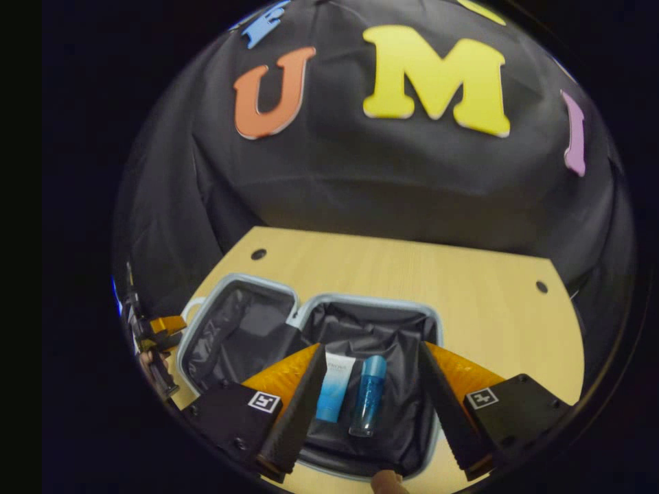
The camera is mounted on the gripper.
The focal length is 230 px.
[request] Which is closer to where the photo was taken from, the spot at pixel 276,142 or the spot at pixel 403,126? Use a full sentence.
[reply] Of the spot at pixel 276,142 and the spot at pixel 403,126, the one in front from the camera's view is the spot at pixel 403,126.
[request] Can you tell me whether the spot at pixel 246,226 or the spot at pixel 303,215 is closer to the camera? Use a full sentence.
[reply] Comparing the spot at pixel 246,226 and the spot at pixel 303,215, the smaller distance from the camera belongs to the spot at pixel 303,215.
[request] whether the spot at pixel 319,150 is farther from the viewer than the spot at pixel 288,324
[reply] Yes.
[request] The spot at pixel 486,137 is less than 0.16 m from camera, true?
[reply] No.
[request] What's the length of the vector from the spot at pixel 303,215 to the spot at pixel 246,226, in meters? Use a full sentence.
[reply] The real-world distance between the spot at pixel 303,215 and the spot at pixel 246,226 is approximately 0.347 m.
